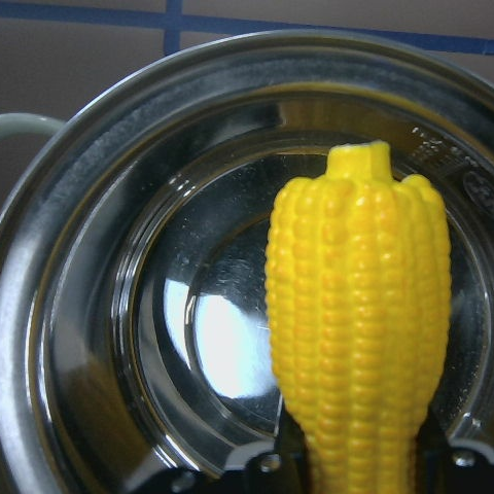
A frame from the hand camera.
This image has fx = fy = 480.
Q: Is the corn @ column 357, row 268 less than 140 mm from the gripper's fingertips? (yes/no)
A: Yes.
